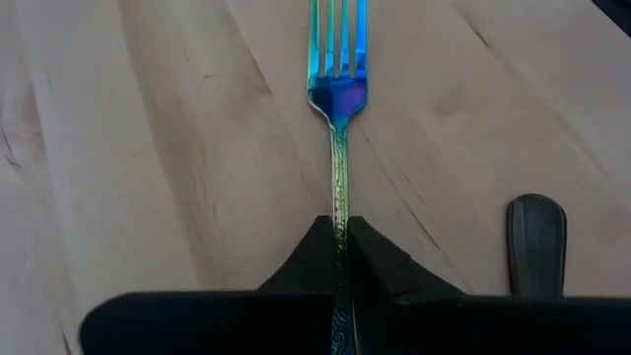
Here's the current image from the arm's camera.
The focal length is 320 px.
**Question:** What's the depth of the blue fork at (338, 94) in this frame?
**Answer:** 10.1 centimeters.

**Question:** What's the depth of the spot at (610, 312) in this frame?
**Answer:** 3.7 centimeters.

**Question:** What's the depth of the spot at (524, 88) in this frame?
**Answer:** 10.2 centimeters.

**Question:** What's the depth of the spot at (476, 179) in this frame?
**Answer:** 9.5 centimeters.

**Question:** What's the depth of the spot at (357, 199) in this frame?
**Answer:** 9.4 centimeters.

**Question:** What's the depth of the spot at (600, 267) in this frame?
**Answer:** 8.7 centimeters.

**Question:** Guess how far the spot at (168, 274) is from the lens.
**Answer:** 9.0 centimeters.

